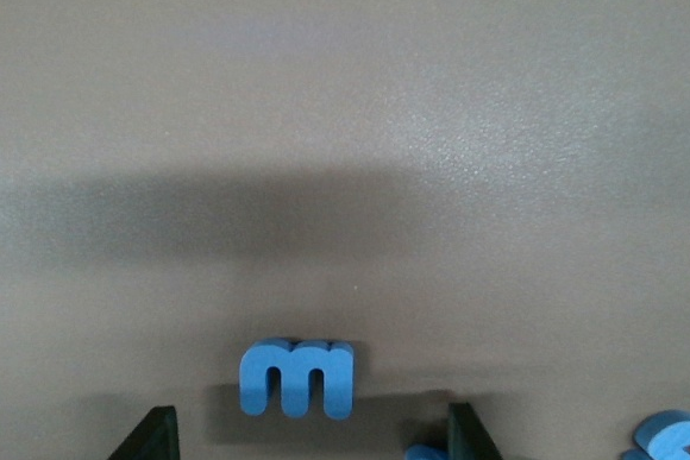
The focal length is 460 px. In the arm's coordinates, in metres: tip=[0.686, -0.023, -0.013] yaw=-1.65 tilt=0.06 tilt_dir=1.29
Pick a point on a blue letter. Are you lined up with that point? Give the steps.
Blue letter: at (292, 360)
Where the gripper would land: (313, 411)
Error right in the picture: about -0.005 m
Error up in the picture: about 0.025 m
Picture right, in the arm's axes = (cos(yaw), sin(yaw)) = (cos(-1.65), sin(-1.65)) = (-0.079, -0.997)
Picture up, in the arm's axes = (-sin(yaw), cos(yaw)) = (0.997, -0.079)
Move = error right * picture right + error up * picture up = -0.005 * (-0.079, -0.997) + 0.025 * (0.997, -0.079) = (0.025, 0.003) m
Goal = tip + move = (0.686, -0.023) + (0.025, 0.003) = (0.711, -0.020) m
Length of the move = sqrt(0.025^2 + 0.003^2) = 0.025 m
Lined up (within 0.02 m)? 0.025 >= 0.02, so no
